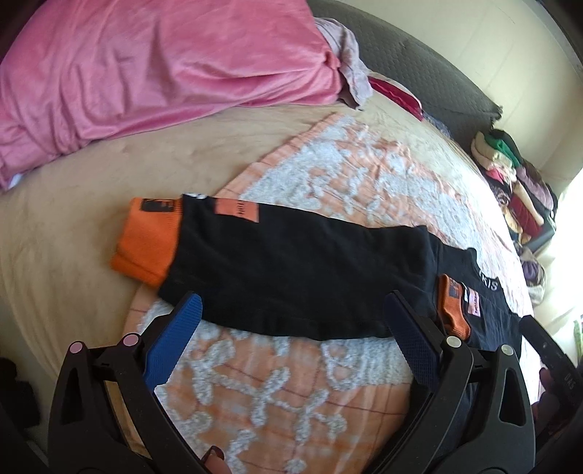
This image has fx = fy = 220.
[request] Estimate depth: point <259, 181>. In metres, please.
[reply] 0.254 m
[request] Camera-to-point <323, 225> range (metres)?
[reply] 0.238 m
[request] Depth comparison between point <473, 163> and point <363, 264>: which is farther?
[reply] Point <473, 163>
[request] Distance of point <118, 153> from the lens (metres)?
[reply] 0.220 m
